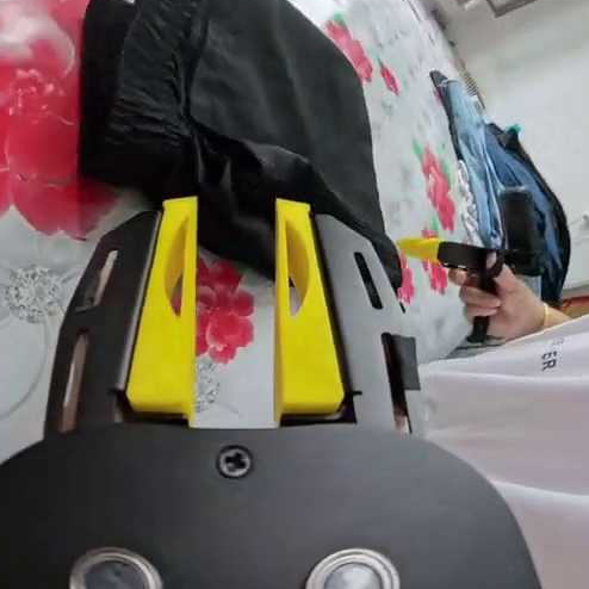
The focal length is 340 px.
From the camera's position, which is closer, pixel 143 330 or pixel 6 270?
pixel 143 330

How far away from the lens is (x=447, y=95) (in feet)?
3.293

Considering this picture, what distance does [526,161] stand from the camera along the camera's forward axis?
1.207m

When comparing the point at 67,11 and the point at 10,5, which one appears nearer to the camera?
the point at 10,5

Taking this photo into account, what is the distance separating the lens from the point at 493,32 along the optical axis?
175.0 centimetres

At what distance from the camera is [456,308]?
68.1 centimetres

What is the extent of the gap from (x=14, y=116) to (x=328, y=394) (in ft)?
0.729

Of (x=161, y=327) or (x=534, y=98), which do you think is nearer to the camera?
(x=161, y=327)

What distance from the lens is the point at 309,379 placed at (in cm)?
7.4

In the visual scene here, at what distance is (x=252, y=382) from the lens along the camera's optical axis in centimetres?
26.7

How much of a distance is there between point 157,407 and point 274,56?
0.307 m

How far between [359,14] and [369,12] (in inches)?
4.14

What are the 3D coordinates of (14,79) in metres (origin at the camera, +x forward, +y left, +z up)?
(0.130, 0.175, 0.124)

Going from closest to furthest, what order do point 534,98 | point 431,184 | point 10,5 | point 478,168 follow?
point 10,5 < point 431,184 < point 478,168 < point 534,98

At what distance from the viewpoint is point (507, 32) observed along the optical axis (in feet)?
5.549

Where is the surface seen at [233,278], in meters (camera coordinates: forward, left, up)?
(0.265, 0.049, 0.012)

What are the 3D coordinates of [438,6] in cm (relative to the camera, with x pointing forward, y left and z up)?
(172.4, -116.8, 196.5)

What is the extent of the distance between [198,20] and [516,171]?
131.9 centimetres

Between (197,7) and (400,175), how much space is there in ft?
1.482

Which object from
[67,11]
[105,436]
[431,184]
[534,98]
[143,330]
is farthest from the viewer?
[534,98]

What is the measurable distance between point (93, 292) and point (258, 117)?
0.223 metres

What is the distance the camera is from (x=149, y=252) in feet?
0.292

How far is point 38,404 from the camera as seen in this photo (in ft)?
0.501
